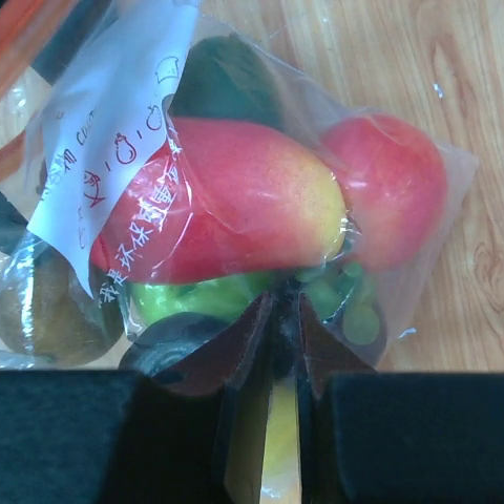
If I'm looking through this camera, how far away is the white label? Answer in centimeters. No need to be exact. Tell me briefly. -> The camera depth at the white label is 13 cm.
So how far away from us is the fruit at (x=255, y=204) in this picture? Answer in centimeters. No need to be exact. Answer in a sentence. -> Along the camera's viewing axis, the fruit at (x=255, y=204) is 15 cm out.
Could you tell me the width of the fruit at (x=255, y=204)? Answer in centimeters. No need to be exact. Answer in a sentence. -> From the image, the width of the fruit at (x=255, y=204) is estimated at 8 cm.
